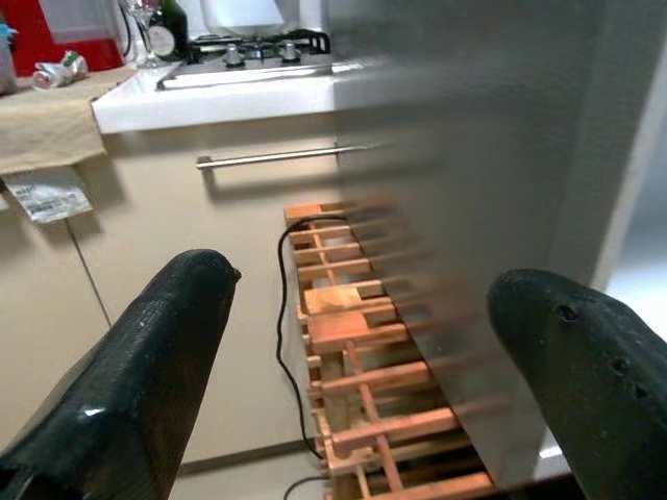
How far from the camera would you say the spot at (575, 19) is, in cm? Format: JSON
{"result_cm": 12.6}

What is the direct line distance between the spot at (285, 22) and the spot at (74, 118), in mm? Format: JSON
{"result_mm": 468}

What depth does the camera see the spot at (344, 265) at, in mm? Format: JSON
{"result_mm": 467}

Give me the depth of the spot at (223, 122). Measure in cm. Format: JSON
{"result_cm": 52.7}

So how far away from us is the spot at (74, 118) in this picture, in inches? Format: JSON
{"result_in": 19.0}

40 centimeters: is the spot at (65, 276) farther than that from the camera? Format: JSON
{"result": true}

